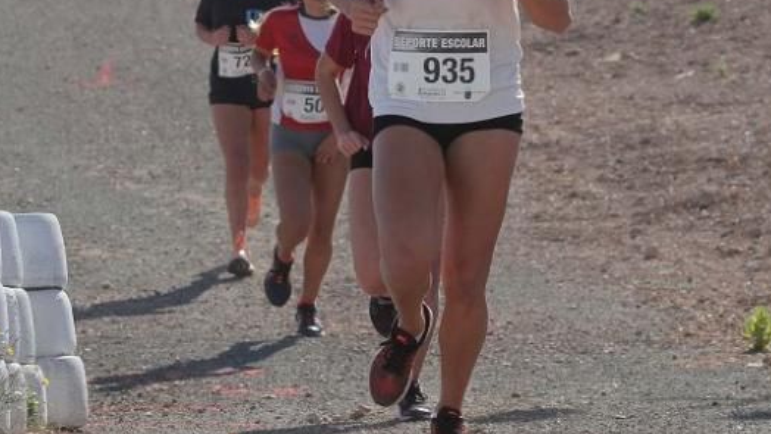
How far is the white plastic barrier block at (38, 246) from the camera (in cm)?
1843.7
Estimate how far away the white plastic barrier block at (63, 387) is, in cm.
1767.2
